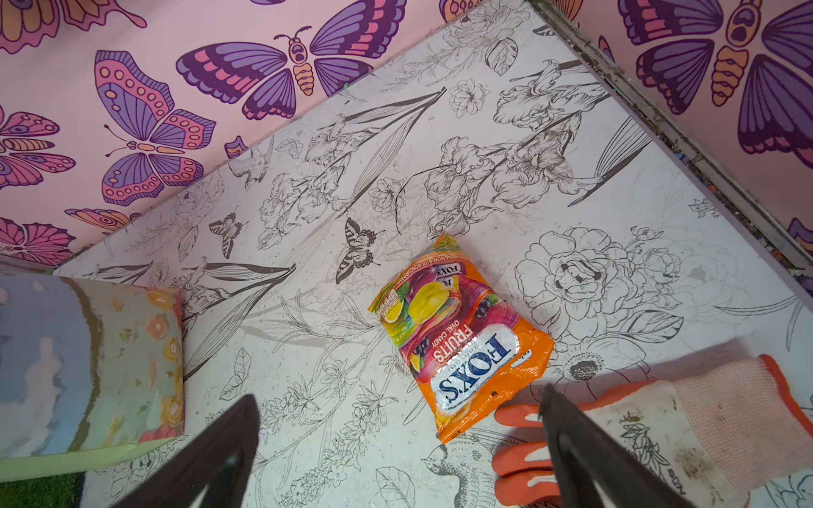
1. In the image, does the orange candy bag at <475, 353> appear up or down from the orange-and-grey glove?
up
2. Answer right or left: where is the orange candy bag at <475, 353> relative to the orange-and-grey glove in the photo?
left
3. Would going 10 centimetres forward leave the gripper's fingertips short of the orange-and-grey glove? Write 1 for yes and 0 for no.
0
